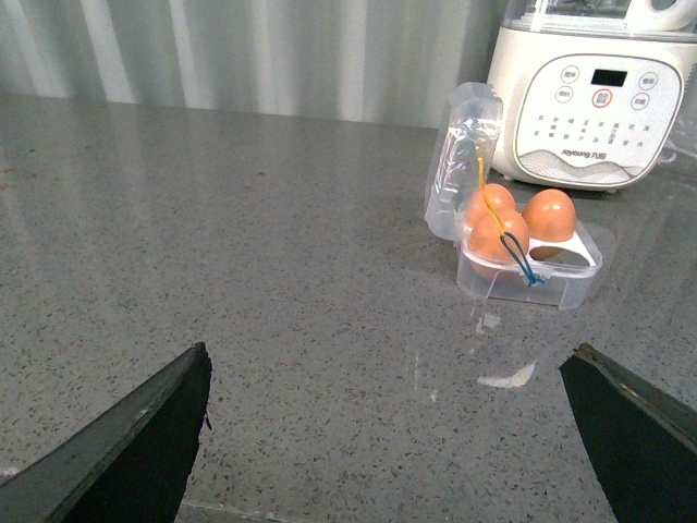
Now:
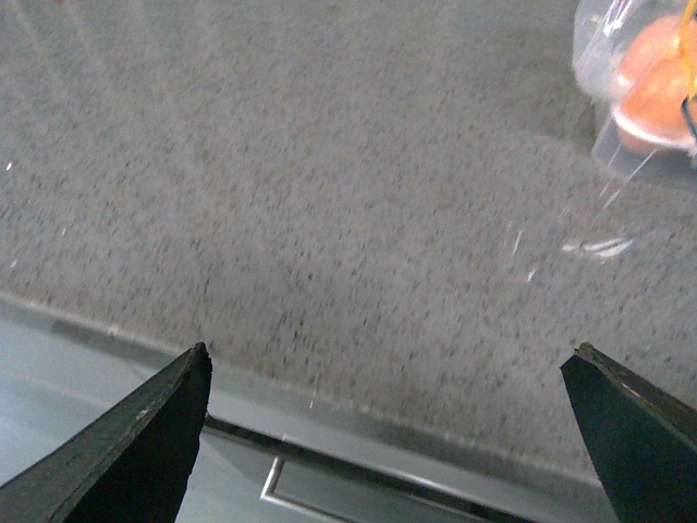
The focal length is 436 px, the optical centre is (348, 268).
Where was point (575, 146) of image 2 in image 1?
[445, 278]
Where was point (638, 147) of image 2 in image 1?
[486, 273]
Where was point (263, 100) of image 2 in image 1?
[184, 257]
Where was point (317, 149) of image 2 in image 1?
[231, 293]
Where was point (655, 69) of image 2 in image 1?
[483, 218]
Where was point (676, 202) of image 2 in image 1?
[525, 313]
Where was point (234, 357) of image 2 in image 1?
hidden
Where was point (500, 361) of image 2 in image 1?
[395, 454]
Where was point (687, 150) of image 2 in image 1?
[518, 271]
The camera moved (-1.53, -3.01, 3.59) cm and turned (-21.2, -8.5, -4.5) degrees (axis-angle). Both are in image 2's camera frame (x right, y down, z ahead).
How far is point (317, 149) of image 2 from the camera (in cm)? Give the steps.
Same point in image 1: (231, 293)
Lens distortion: small
Without the rotation = (231, 293) rotated by (21.2, 8.5, 4.5) degrees = (299, 121)
Disparity in y = 121 - 149 = -28 px
Pixels from centre = 121 - 268 = -147 px
Depth = (focal length × move down - pixels from centre × move ahead) / disparity = (436 × (-3.01) - (-147) × 3.59) / (-28) = (-1312.36 - (-527.73)) / (-28) = -784.63 / (-28) = 28.0 cm
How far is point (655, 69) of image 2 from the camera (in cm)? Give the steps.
Same point in image 1: (483, 218)
Lens distortion: small
Without the rotation = (483, 218) rotated by (21.2, 8.5, 4.5) degrees = (592, 45)
Disparity in x = 592 - 655 = -63 px
Pixels from centre = 592 - 348 = 244 px
Depth = (focal length × move right - pixels from centre × move ahead) / disparity = (436 × (-1.53) - 244 × 3.59) / (-63) = (-667.08 - 875.96) / (-63) = -1543.04 / (-63) = 24.5 cm
